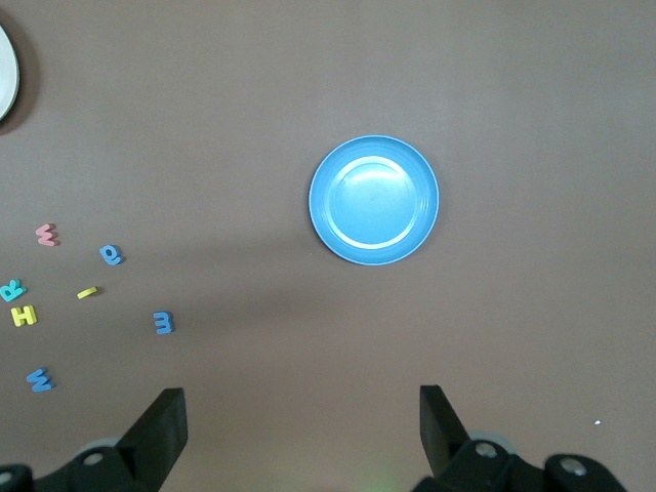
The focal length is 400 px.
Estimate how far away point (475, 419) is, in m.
0.686
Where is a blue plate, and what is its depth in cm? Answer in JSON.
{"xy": [374, 194], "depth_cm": 61.9}
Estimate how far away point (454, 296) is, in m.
0.649
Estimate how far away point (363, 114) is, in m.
0.602
